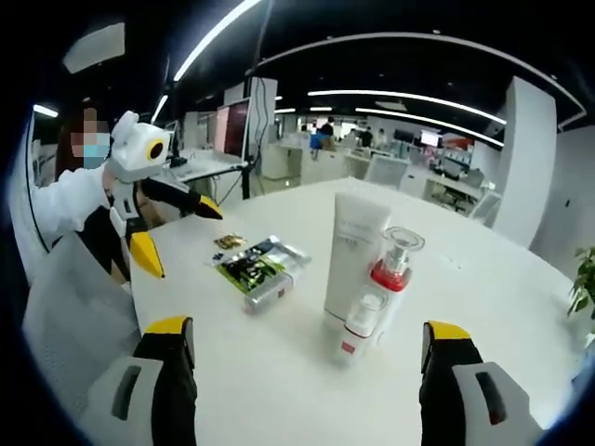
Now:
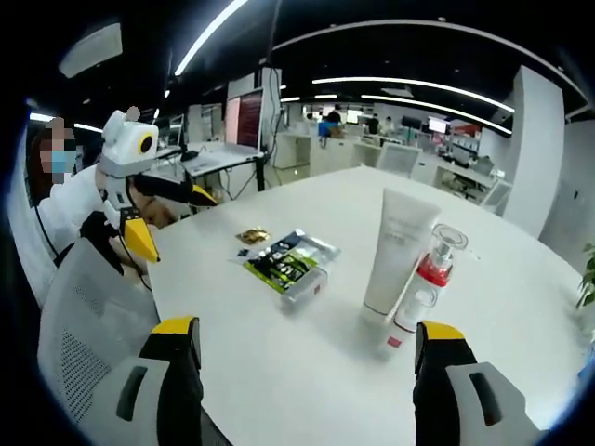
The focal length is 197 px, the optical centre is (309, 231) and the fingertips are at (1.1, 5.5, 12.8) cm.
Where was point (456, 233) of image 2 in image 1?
[410, 235]
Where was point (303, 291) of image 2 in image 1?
[266, 293]
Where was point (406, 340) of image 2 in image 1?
[359, 346]
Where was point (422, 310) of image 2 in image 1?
[371, 315]
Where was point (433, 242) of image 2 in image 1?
[385, 244]
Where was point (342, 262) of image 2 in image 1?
[311, 269]
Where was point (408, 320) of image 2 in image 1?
[358, 324]
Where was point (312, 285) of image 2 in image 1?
[275, 288]
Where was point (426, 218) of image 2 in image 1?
[377, 221]
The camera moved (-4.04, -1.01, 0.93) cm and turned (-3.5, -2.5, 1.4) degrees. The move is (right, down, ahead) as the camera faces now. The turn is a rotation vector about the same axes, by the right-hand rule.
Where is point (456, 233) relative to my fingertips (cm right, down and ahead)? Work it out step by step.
Match in image 1: (410, 235)
Lens distortion: too large to triangulate
Depth by eye ≈ 15.7 cm
Right of the camera ≈ 14.7 cm
Down from the camera ≈ 0.2 cm
Offset = (right, down, depth) − fingertips = (14.7, 0.2, 15.7) − (1.1, 5.5, 12.8) = (13.6, -5.3, 2.9) cm
Between the fingers? no
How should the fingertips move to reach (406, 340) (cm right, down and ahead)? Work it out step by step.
Match in image 1: (359, 346)
Lens distortion: too large to triangulate
Depth by eye ≈ 16.6 cm
Right of the camera ≈ 10.3 cm
Down from the camera ≈ 11.5 cm
Offset = (right, down, depth) − fingertips = (10.3, 11.5, 16.6) − (1.1, 5.5, 12.8) = (9.2, 6.0, 3.8) cm
Between the fingers? no
